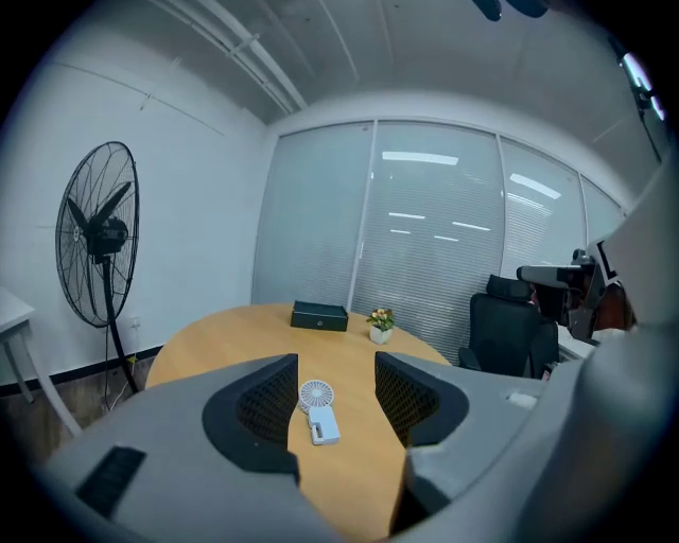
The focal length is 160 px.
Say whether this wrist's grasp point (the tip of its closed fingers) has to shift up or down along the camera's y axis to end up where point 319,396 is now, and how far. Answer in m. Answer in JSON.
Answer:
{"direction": "down", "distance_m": 0.216}

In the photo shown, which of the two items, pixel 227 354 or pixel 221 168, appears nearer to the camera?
pixel 227 354

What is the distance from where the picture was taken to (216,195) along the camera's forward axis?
1.277 meters

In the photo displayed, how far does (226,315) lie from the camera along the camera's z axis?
62.8 cm

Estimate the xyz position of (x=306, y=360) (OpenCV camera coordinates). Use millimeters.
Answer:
(-102, 272, 452)

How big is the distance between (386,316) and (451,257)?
2.638 ft

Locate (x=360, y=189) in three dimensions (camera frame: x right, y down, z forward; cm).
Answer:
(17.5, -69.2, 125.0)

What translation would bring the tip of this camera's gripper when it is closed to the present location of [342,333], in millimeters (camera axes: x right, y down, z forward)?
(5, 217, 564)

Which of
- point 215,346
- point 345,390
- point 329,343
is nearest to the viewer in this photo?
point 345,390

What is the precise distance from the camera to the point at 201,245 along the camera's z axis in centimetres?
122.7

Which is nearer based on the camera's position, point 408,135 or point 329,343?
point 329,343

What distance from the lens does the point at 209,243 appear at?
1298 mm

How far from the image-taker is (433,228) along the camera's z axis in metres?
1.075

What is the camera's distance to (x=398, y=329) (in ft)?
2.665

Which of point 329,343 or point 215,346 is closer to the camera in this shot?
point 215,346

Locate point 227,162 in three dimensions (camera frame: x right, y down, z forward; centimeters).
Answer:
(-116.4, -114.0, 128.1)

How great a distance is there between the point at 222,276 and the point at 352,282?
132.8cm

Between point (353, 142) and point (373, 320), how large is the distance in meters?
1.534

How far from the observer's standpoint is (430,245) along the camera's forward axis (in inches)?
42.84

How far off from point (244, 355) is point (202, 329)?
23.8 centimetres

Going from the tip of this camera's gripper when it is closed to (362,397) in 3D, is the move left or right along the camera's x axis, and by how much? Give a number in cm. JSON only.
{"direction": "right", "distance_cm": 4.9}

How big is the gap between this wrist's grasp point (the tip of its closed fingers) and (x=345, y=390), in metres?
0.342

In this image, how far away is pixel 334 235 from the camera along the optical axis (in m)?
1.333

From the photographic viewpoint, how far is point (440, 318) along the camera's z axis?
106.7 cm

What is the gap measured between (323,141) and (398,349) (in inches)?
72.58

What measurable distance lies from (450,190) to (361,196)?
713 millimetres

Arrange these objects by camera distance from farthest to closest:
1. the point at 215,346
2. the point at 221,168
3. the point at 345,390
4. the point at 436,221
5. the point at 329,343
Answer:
the point at 221,168
the point at 436,221
the point at 329,343
the point at 215,346
the point at 345,390
